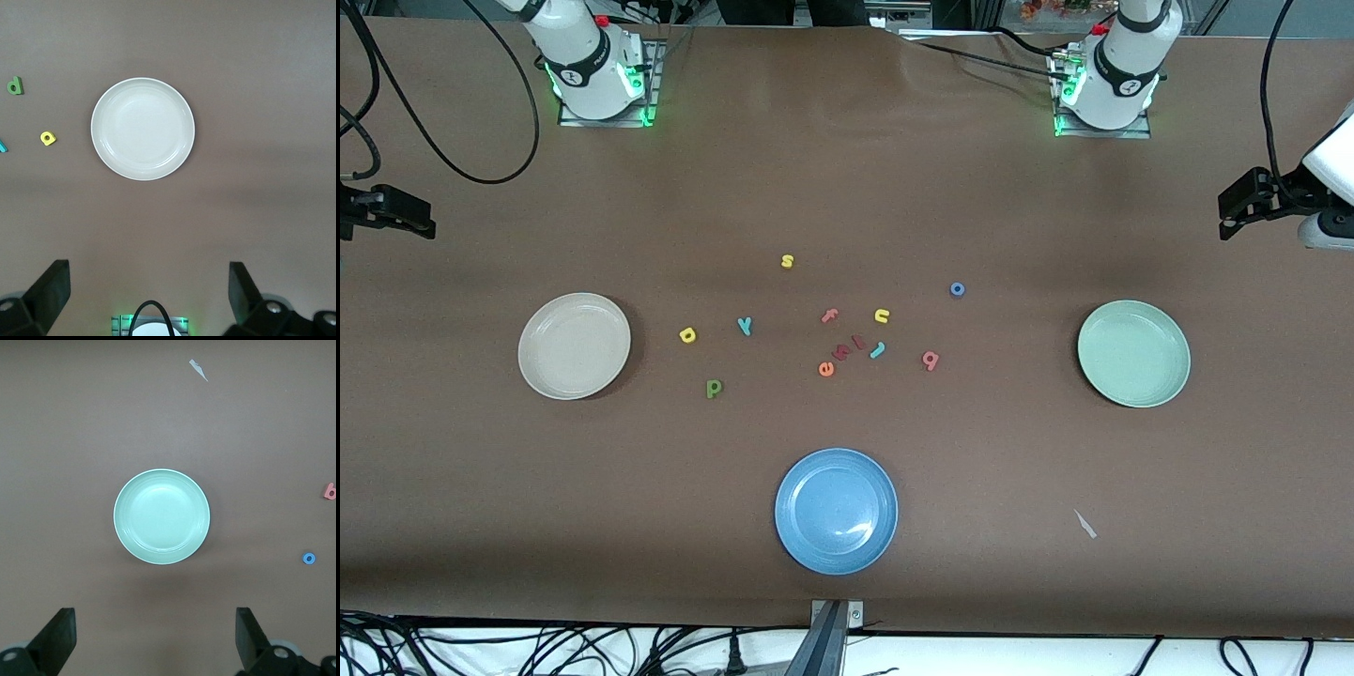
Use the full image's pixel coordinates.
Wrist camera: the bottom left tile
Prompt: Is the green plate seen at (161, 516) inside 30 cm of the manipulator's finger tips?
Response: no

